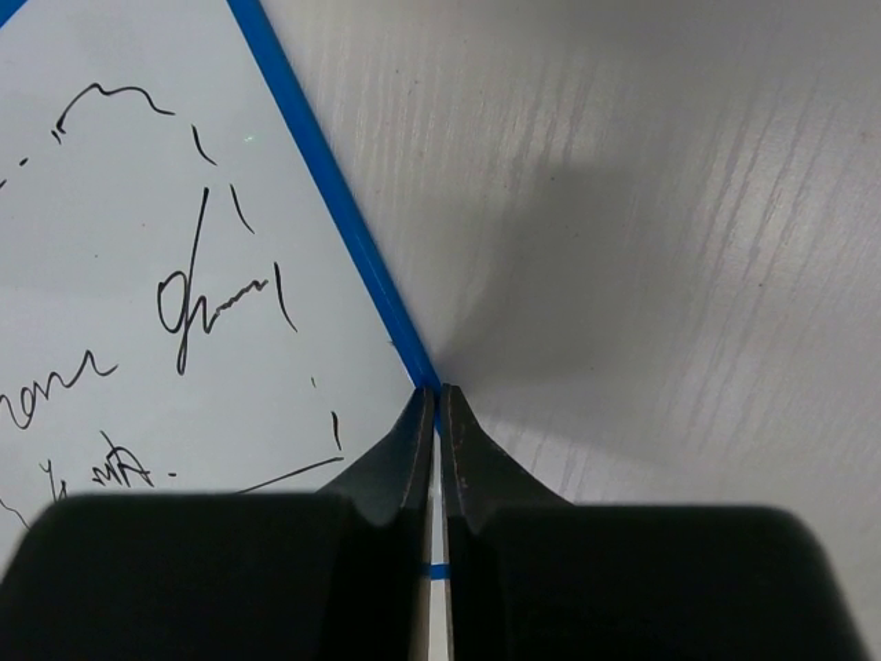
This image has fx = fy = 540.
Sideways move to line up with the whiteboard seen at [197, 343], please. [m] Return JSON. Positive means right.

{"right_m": -0.078}

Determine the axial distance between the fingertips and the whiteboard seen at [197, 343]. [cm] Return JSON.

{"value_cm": 2.8}

